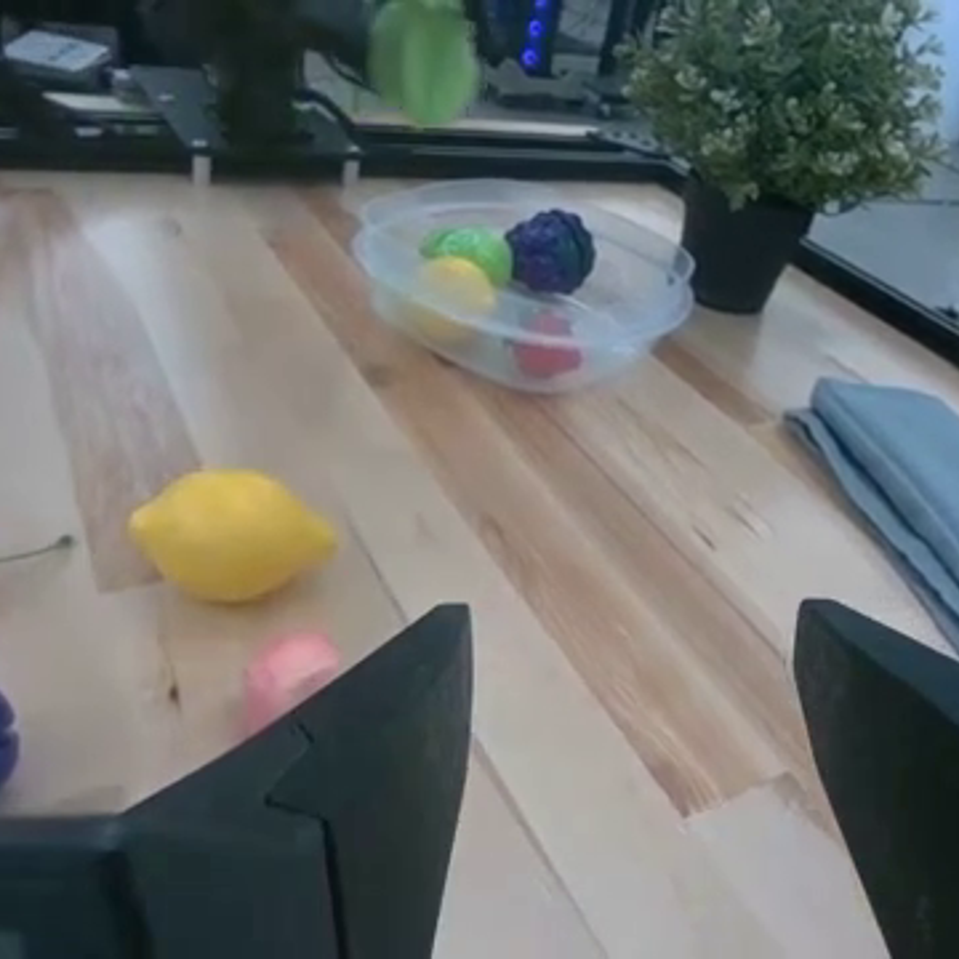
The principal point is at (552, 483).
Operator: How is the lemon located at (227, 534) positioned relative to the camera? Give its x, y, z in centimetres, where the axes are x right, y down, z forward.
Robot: (-10.0, 1.5, 26.5)
